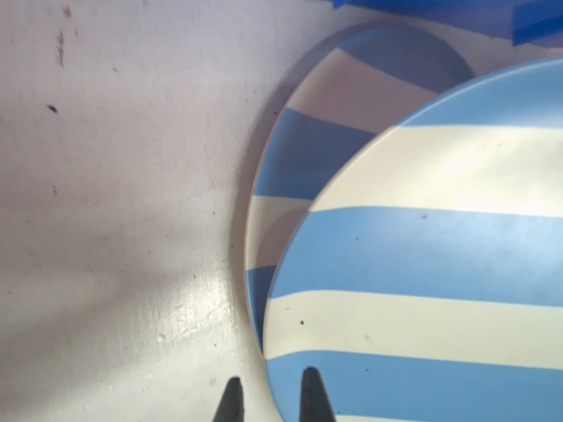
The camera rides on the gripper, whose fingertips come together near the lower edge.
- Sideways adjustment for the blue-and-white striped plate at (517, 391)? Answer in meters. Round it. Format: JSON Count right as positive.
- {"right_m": 0.12}
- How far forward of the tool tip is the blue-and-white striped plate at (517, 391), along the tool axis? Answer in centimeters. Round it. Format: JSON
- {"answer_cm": 3}
